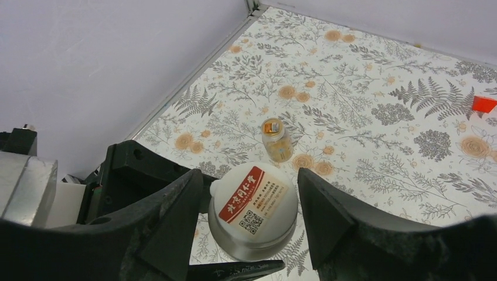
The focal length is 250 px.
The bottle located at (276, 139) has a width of 1.9 inches.
